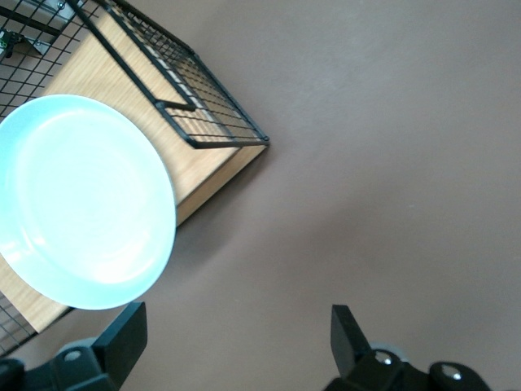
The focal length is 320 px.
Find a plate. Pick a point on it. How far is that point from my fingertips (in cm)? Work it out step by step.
Where the fingertips would meet: at (241, 311), depth ~ 16.4 cm
Plate: at (87, 201), depth ~ 28.1 cm
Forward = object depth - fingertip depth = 28.1 - 16.4 = 11.7 cm
Right of the fingertips ~ -14.6 cm
Down from the fingertips ~ -5.5 cm
Distance = sqrt(forward**2 + right**2 + down**2) = sqrt(11.7**2 + (-14.6)**2 + (-5.5)**2) = 19.5 cm
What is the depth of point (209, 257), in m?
0.456
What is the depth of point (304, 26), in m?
0.376
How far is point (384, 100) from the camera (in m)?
0.375
